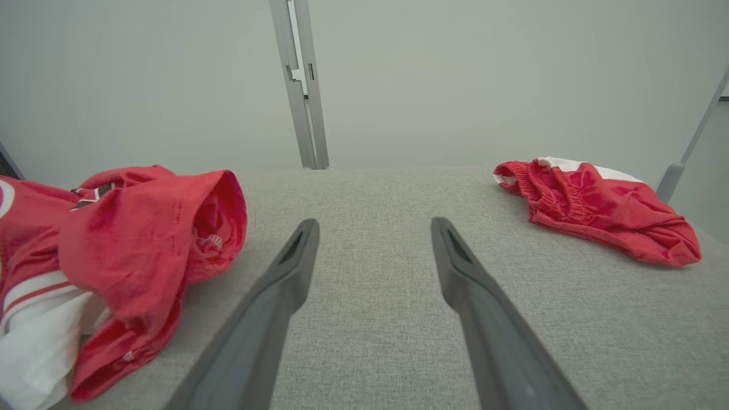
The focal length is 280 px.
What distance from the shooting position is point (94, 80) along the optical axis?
69.6 cm

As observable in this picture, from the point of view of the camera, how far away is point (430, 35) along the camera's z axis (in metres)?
0.607

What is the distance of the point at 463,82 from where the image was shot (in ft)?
2.136

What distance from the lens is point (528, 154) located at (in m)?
0.728

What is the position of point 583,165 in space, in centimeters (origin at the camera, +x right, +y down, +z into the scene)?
(25.2, -4.5, 31.7)

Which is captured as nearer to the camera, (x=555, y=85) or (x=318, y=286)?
(x=318, y=286)

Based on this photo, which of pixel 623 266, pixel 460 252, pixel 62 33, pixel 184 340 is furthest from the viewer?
pixel 62 33

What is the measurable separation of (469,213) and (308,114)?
0.532 meters

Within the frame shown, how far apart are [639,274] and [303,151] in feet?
2.304

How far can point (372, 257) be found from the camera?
0.267 metres

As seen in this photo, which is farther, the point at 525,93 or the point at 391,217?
the point at 525,93

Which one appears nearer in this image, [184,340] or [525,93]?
[184,340]

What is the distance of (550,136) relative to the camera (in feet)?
2.312

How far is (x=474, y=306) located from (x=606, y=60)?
2.704ft

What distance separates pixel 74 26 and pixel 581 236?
1087 millimetres

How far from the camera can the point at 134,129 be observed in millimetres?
761

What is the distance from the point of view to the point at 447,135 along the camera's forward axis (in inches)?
28.25

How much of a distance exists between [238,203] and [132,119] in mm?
769

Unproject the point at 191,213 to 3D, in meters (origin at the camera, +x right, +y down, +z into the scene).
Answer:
(-0.117, 0.006, 0.189)

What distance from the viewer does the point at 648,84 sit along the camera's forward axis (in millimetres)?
627

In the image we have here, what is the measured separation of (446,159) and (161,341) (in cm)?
69.8

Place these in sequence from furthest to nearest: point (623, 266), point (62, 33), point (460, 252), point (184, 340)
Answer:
point (62, 33)
point (623, 266)
point (184, 340)
point (460, 252)

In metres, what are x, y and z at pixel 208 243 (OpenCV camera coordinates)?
(-0.123, 0.031, 0.221)
